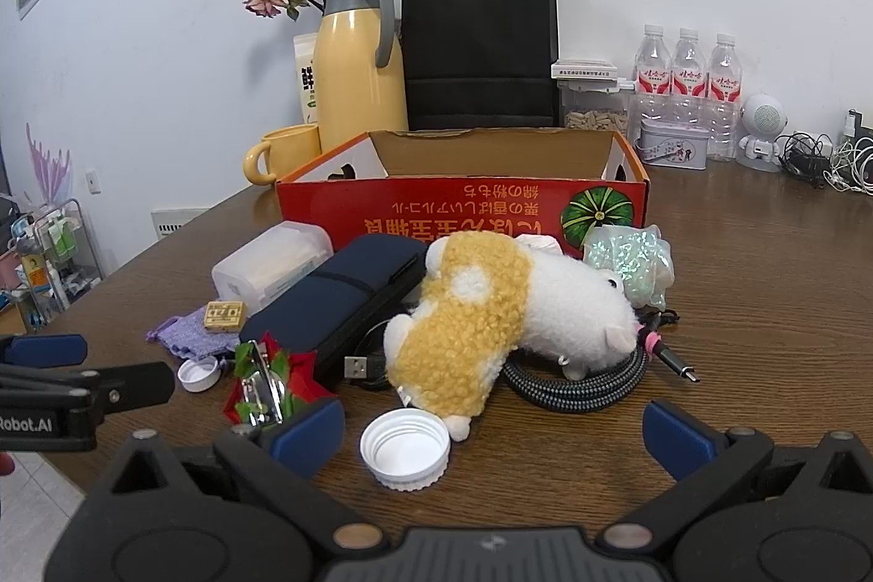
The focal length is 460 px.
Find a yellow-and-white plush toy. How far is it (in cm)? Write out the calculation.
Position in the image: (495, 295)
Edge pixels: (387, 371), (594, 268)
Size in the image = √((594 - 387)² + (371 - 268)²) = 231 px
Actual size ≈ 12.1 cm
Distance from the camera = focal length · actual size / size in the image = 460 · 12.1 / 231 = 24.1 cm
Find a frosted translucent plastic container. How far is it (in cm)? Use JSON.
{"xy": [265, 267], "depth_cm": 30.9}
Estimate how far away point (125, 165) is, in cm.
108.2
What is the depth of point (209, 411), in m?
0.233
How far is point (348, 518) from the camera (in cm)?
6.1
